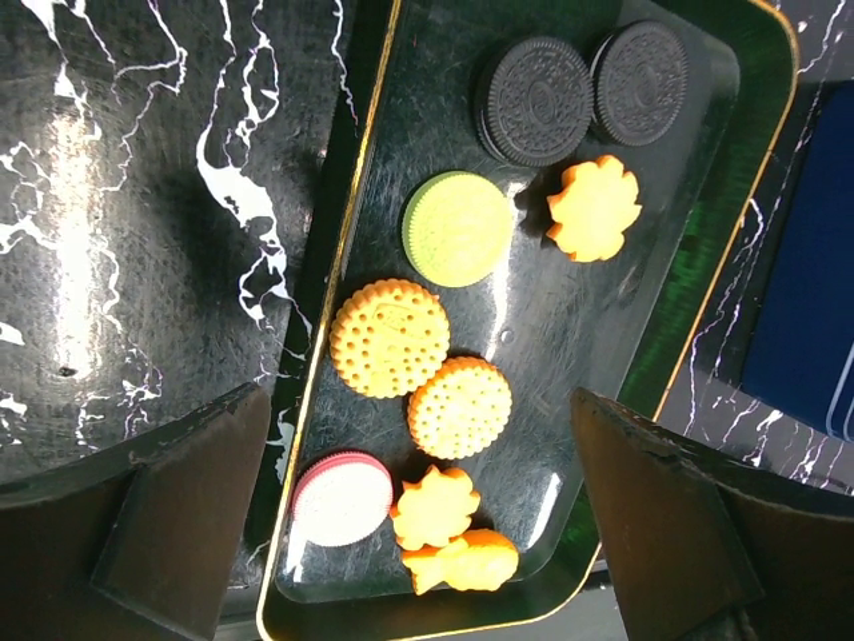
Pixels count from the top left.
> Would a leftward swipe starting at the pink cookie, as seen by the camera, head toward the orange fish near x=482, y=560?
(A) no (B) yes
A
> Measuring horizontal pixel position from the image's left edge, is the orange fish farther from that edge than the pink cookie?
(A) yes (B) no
A
